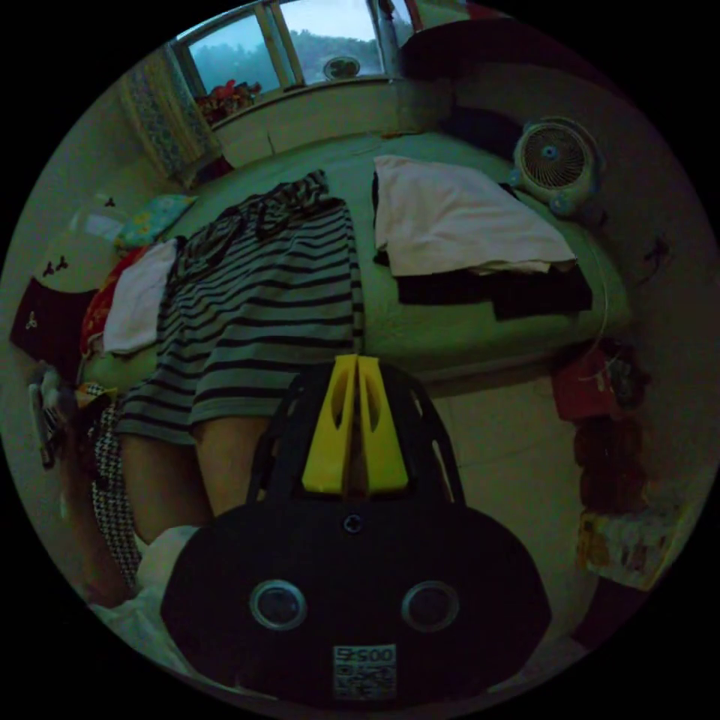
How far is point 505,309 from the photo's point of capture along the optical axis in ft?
1.01

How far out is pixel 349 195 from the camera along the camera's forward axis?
0.46 meters

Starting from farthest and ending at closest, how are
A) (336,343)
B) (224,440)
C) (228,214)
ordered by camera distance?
1. (228,214)
2. (336,343)
3. (224,440)

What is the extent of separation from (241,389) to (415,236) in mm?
350

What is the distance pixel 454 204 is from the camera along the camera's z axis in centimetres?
28.5

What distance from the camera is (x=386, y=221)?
30.9 cm

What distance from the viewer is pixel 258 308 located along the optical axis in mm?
310

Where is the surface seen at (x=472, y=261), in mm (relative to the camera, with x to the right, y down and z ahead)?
(167, -157, 266)

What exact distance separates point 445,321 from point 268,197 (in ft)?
2.28

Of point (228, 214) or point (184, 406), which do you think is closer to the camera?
point (184, 406)

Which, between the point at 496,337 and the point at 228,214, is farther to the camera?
the point at 228,214

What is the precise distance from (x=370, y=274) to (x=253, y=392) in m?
0.27

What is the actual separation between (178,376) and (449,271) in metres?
0.58

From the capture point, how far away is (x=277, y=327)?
0.31 metres

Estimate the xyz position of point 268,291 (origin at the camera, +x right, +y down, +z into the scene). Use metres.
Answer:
(-0.160, -0.128, 0.326)

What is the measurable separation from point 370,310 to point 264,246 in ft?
1.15

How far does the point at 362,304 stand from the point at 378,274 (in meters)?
0.06

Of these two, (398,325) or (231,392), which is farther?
(398,325)

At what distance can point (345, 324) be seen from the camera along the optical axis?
331 millimetres

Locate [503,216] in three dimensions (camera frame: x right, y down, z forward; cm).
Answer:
(24.6, -25.9, 25.7)

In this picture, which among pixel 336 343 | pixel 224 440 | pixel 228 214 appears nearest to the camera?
pixel 224 440

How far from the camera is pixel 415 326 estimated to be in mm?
338

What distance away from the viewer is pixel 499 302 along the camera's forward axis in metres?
0.31
